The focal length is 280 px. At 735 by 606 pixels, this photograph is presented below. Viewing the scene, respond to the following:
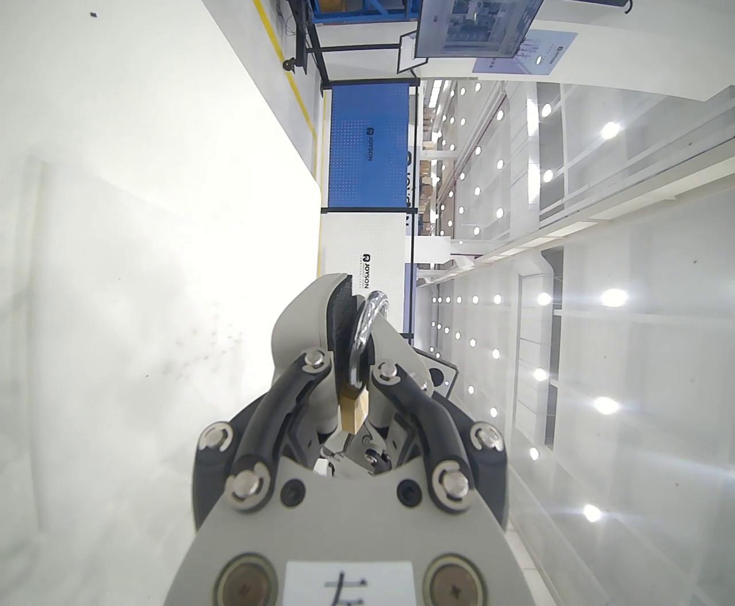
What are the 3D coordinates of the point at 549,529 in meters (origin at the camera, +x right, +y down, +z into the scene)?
(2.970, 3.494, 3.912)

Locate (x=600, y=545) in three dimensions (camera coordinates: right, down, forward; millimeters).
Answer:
(3205, 3184, 3184)

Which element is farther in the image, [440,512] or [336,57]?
[336,57]

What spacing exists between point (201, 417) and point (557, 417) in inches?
208.06

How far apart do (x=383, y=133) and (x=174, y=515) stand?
3.462 m

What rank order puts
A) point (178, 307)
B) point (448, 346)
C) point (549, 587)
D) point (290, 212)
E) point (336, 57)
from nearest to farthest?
point (178, 307) → point (290, 212) → point (336, 57) → point (549, 587) → point (448, 346)

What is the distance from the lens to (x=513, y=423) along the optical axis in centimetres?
497.6

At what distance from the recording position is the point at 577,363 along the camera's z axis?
12.472 feet

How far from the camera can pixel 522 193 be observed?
14.685ft

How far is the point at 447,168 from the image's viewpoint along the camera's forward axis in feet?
20.268

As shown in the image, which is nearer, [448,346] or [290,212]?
[290,212]

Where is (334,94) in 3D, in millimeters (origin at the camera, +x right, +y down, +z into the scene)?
(-253, -2345, 2991)

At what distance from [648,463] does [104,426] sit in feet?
15.446

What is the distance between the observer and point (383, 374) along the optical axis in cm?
8.8

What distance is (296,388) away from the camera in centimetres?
8.3

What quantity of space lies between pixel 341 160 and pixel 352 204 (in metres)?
0.506

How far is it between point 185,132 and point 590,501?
5420 mm

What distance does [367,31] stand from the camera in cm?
233.1

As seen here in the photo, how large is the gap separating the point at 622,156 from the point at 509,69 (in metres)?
1.844

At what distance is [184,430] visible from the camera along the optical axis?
0.241 metres

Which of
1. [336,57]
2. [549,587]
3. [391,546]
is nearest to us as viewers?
[391,546]

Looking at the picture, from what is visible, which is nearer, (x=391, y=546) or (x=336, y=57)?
(x=391, y=546)

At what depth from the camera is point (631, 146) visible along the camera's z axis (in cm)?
291.0
